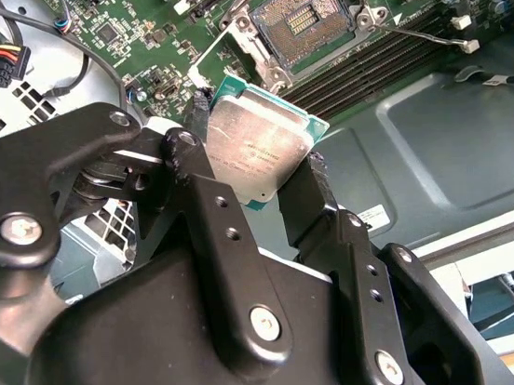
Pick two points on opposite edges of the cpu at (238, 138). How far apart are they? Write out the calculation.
Real span ≈ 3.9 cm
Edges: (208, 122), (295, 168)
Span in pixels = √((295 - 208)² + (168 - 122)²) = 98 px
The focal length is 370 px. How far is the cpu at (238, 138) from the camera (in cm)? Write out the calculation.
Distance from the camera = focal length · real span / span in pixels = 370 · 3.9 / 98 = 14.7 cm
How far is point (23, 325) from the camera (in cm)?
5.9
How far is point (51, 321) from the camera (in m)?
0.061
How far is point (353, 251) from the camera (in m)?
0.099
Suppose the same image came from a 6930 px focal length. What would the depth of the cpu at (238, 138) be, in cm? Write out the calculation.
Distance from the camera = focal length · real span / span in pixels = 6930 · 3.9 / 98 = 275.8 cm
